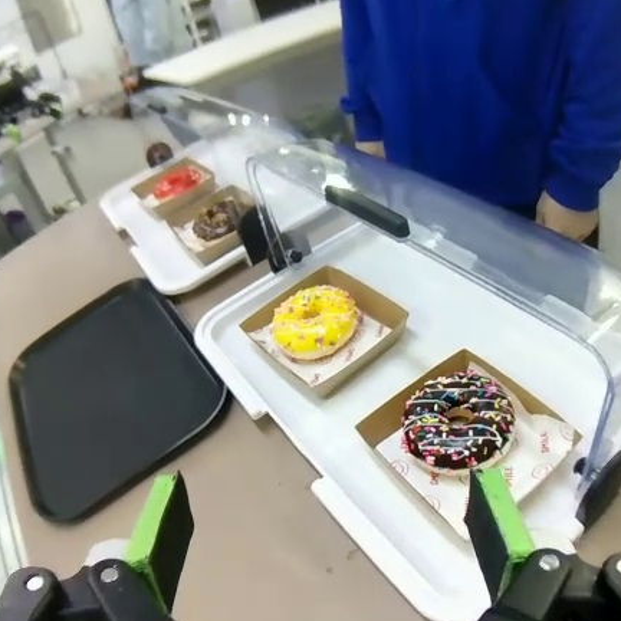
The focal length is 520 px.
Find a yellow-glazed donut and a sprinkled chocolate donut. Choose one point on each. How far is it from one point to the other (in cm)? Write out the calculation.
Yellow-glazed donut: pixel (314, 322), depth ~ 53.5 cm
Sprinkled chocolate donut: pixel (454, 437), depth ~ 39.9 cm
Offset in the image plane ~ 15.2 cm
Depth offset = 53.5 - 39.9 = 13.6 cm
Distance = sqrt(offset in the image plane**2 + depth offset**2) = sqrt(15.2**2 + 13.6**2) = 20.4 cm
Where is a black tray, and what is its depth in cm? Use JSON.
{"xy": [112, 393], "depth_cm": 58.0}
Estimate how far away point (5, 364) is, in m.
0.661
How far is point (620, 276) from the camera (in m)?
0.311
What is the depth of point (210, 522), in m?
0.433
